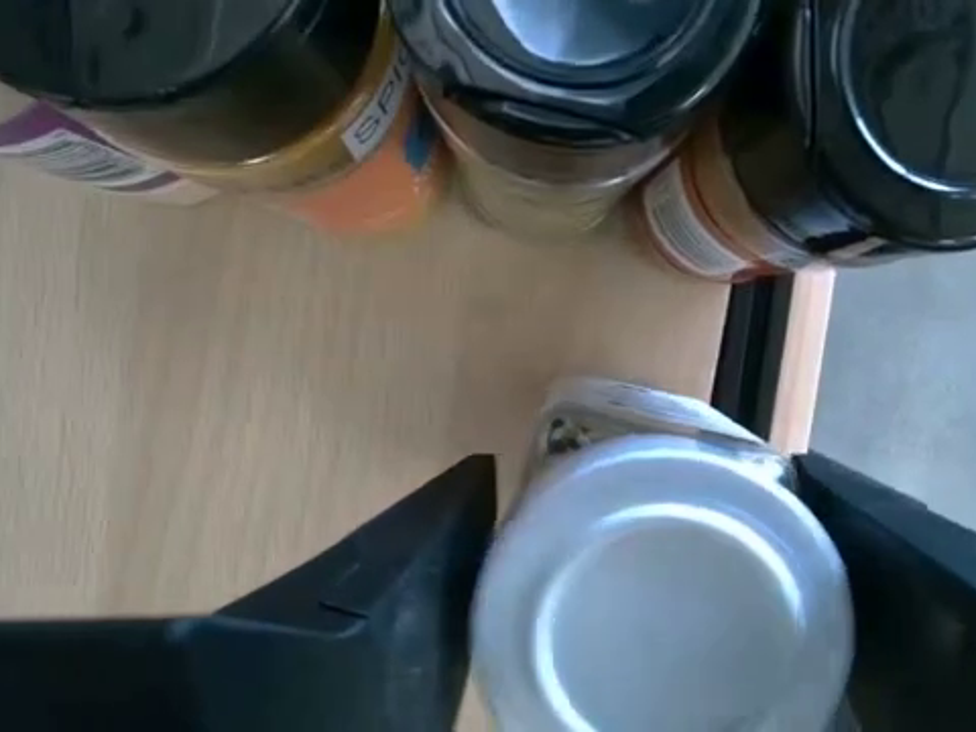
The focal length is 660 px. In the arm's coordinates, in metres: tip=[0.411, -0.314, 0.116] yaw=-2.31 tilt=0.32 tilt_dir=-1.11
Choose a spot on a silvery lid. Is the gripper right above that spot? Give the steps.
Silvery lid: at (665, 623)
Spot straight below the gripper: (645, 482)
Gap right in the picture ≈ -0.004 m
Gap up in the picture ≈ -0.009 m
Picture right, in the arm's axes = (cos(yaw), sin(yaw)) = (cos(-2.31), sin(-2.31)) = (-0.674, -0.739)
Picture up, in the arm's axes = (-sin(yaw), cos(yaw)) = (0.739, -0.674)
Move = gap right * picture right + gap up * picture up = -0.004 * (-0.674, -0.739) + (-0.009) * (0.739, -0.674) = (-0.004, 0.009) m
New position = tip + move = (0.411, -0.314) + (-0.004, 0.009) = (0.407, -0.305) m
Distance to move = sqrt((-0.004)^2 + 0.009^2) = 0.010 m
Lined up (within 0.02 m)? 0.010 < 0.02, so yes
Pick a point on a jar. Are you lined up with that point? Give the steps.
Jar: at (905, 135)
Spot straight below the gripper: (645, 482)
Gap right in the picture ≈ 0.026 m
Gap up in the picture ≈ 0.049 m
Picture right, in the arm's axes = (cos(yaw), sin(yaw)) = (cos(-2.31), sin(-2.31)) = (-0.674, -0.739)
Picture up, in the arm's axes = (-sin(yaw), cos(yaw)) = (0.739, -0.674)
Move = gap right * picture right + gap up * picture up = 0.026 * (-0.674, -0.739) + 0.049 * (0.739, -0.674) = (0.019, -0.052) m
New position = tip + move = (0.411, -0.314) + (0.019, -0.052) = (0.430, -0.366) m
Distance to move = sqrt(0.019^2 + (-0.052)^2) = 0.055 m
Lined up (within 0.02 m)? 0.055 >= 0.02, so no
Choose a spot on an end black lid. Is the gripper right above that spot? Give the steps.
End black lid: at (960, 104)
Spot straight below the gripper: (645, 482)
Gap right in the picture ≈ 0.033 m
Gap up in the picture ≈ 0.053 m
Picture right, in the arm's axes = (cos(yaw), sin(yaw)) = (cos(-2.31), sin(-2.31)) = (-0.674, -0.739)
Picture up, in the arm's axes = (-sin(yaw), cos(yaw)) = (0.739, -0.674)
Move = gap right * picture right + gap up * picture up = 0.033 * (-0.674, -0.739) + 0.053 * (0.739, -0.674) = (0.017, -0.060) m
New position = tip + move = (0.411, -0.314) + (0.017, -0.060) = (0.428, -0.374) m
Distance to move = sqrt(0.017^2 + (-0.060)^2) = 0.062 m
Lined up (within 0.02 m)? 0.062 >= 0.02, so no
